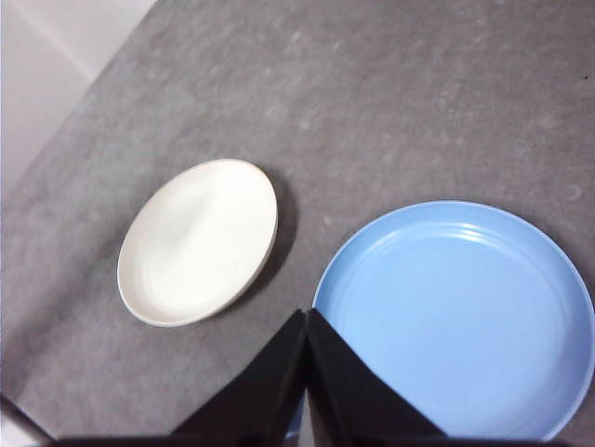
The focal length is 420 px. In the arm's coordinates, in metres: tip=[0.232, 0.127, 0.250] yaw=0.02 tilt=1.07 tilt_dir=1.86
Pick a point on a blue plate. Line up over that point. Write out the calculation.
Blue plate: pixel (459, 303)
Where the gripper would land: (449, 443)
Error right in the image ≈ 0.028 m
Error up in the image ≈ 0.095 m
Image right, in the arm's axes = (cos(yaw), sin(yaw)) = (cos(0.02), sin(0.02)) = (1.000, 0.020)
Image up, in the arm's axes = (-sin(yaw), cos(yaw)) = (-0.020, 1.000)
Move = error right * image right + error up * image up = 0.028 * (1.000, 0.020) + 0.095 * (-0.020, 1.000) = (0.026, 0.096) m
New position = tip + move = (0.232, 0.127) + (0.026, 0.096) = (0.258, 0.223) m
Distance to move = sqrt(0.026^2 + 0.096^2) = 0.099 m
Already lined up (within 0.02 m)? 0.099 >= 0.02, so no
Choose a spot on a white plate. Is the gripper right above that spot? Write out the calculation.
White plate: pixel (199, 241)
Where the gripper would land: (449, 443)
Error right in the image ≈ -0.226 m
Error up in the image ≈ 0.210 m
Image right, in the arm's axes = (cos(yaw), sin(yaw)) = (cos(0.02), sin(0.02)) = (1.000, 0.020)
Image up, in the arm's axes = (-sin(yaw), cos(yaw)) = (-0.020, 1.000)
Move = error right * image right + error up * image up = -0.226 * (1.000, 0.020) + 0.210 * (-0.020, 1.000) = (-0.230, 0.205) m
New position = tip + move = (0.232, 0.127) + (-0.230, 0.205) = (0.002, 0.332) m
Distance to move = sqrt((-0.230)^2 + 0.205^2) = 0.308 m
Lined up (within 0.02 m)? 0.308 >= 0.02, so no
